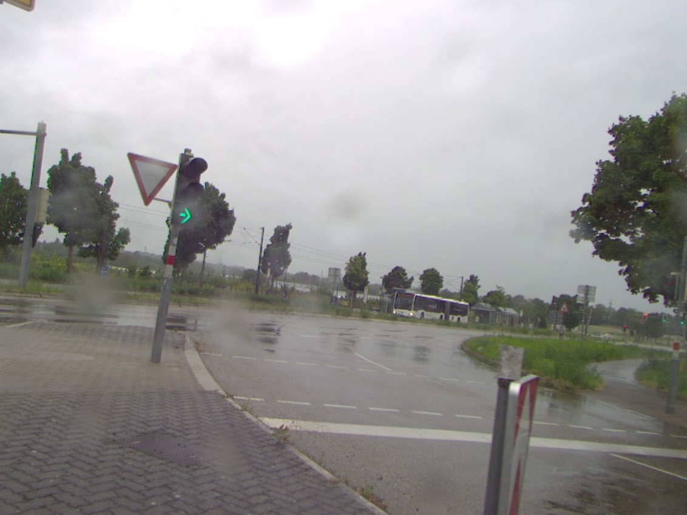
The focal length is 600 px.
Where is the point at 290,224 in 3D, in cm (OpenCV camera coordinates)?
(-726, -424, 7949)

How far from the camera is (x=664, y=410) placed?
13.8 meters

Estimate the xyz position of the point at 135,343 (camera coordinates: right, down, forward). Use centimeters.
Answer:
(-404, 160, 1121)

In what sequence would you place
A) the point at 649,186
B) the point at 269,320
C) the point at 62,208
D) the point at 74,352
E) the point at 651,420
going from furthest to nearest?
the point at 62,208 > the point at 269,320 > the point at 649,186 > the point at 651,420 > the point at 74,352

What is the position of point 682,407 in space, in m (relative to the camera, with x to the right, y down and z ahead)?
(7.81, 3.37, 14.69)

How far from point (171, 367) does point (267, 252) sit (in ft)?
230

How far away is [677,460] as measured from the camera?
27.5 ft

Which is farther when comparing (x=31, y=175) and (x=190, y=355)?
(x=31, y=175)

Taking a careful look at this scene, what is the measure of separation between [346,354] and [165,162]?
25.8 ft

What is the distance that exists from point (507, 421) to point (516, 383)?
29.1 ft

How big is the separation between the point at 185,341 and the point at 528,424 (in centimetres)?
663

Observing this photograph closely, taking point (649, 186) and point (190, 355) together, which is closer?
point (190, 355)

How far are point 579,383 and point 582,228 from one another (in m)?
6.93

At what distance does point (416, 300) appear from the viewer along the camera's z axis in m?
68.4

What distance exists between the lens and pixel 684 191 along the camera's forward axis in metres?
17.3

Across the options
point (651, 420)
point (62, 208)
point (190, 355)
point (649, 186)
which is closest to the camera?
point (190, 355)

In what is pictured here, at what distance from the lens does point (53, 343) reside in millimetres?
9664

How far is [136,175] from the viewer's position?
9.05 metres

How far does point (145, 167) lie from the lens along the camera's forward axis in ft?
30.0

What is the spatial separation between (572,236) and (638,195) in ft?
7.58

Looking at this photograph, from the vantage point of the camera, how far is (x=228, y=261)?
9559 millimetres

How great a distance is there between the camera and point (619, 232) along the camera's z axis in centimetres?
2060

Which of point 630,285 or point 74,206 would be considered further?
point 74,206
